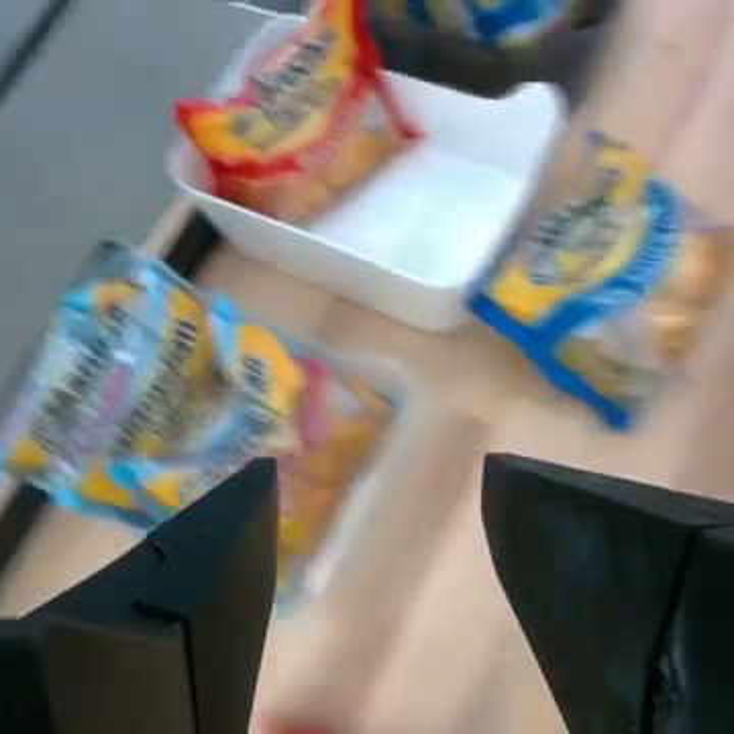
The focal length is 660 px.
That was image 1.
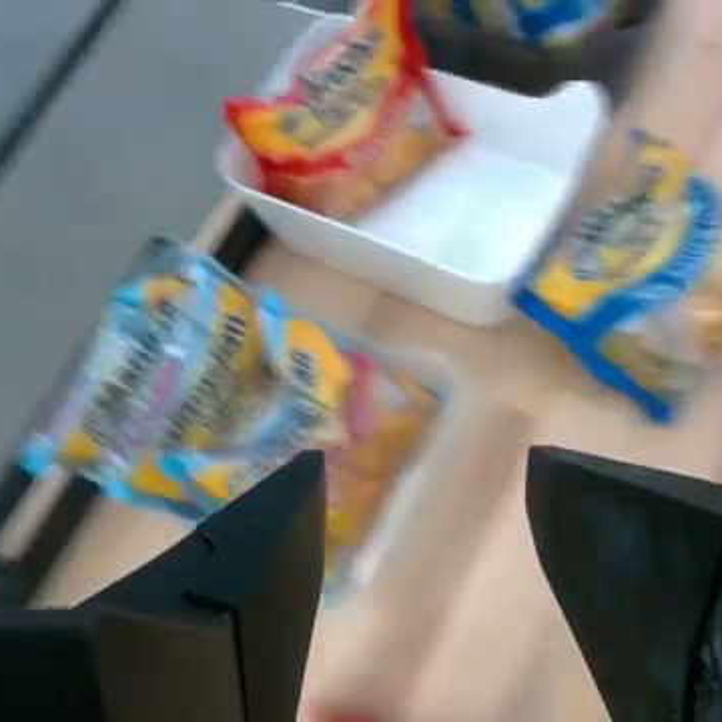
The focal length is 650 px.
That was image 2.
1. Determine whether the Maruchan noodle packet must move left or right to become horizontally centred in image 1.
Left
